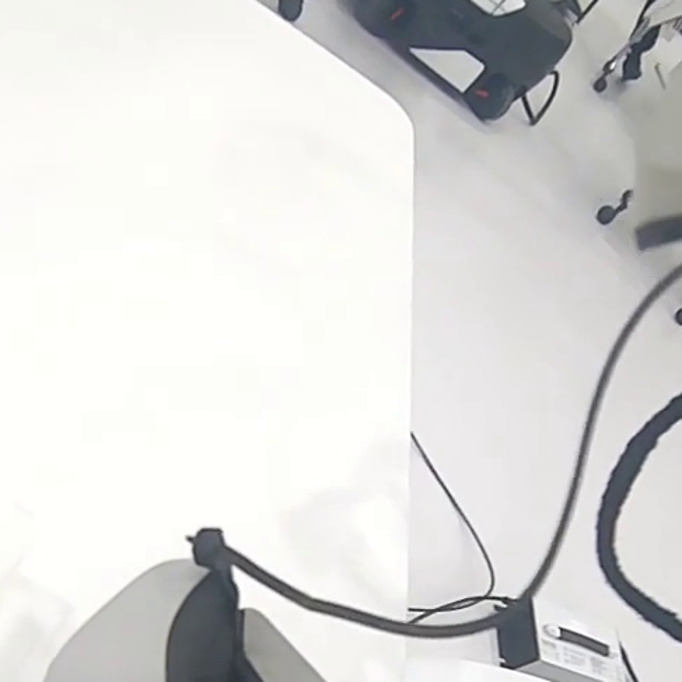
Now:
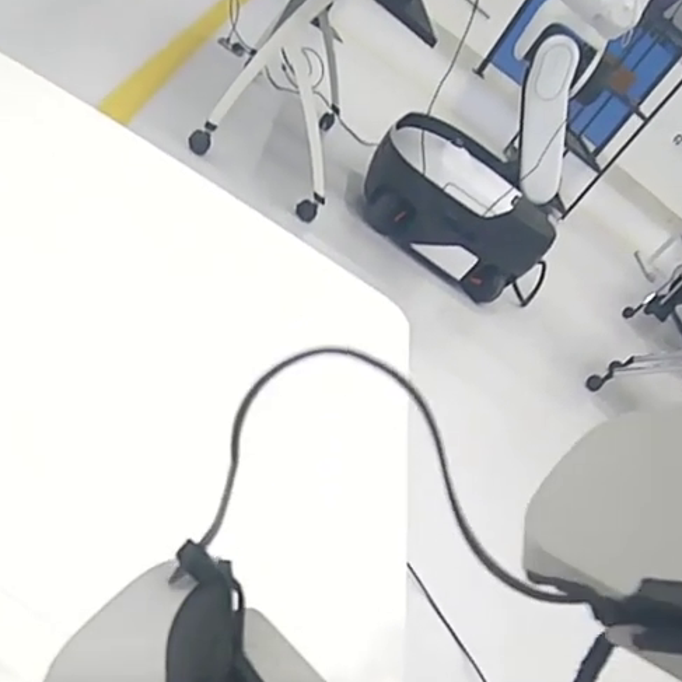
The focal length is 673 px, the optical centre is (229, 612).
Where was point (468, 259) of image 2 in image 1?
[473, 67]
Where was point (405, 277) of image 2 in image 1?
[405, 88]
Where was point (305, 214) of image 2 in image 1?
[289, 11]
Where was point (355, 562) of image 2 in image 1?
[351, 411]
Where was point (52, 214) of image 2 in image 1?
out of view
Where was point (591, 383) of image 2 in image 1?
[602, 214]
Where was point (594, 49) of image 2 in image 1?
out of view
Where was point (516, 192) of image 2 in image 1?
out of view
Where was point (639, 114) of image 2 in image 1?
out of view
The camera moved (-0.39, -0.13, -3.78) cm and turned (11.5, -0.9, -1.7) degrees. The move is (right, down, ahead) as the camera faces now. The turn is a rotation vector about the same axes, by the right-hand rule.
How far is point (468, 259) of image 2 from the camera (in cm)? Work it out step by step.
Match in image 1: (473, 67)
Lens distortion: too large to triangulate
Depth by eye ≈ 237.4 cm
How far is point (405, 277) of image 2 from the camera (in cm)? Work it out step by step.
Match in image 1: (405, 88)
Lens distortion: too large to triangulate
Depth by eye ≈ 228.5 cm
